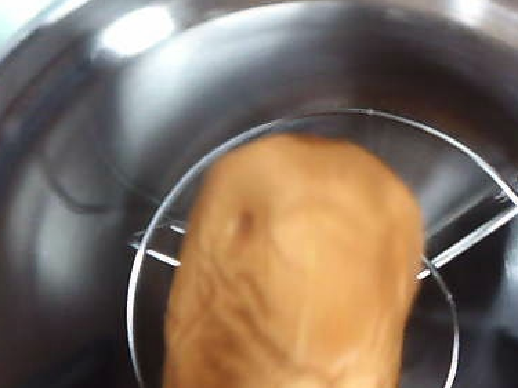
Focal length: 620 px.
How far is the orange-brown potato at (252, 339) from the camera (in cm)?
11.5
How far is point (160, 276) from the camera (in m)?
0.146
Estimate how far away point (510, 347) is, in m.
0.114
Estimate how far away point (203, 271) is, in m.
0.112
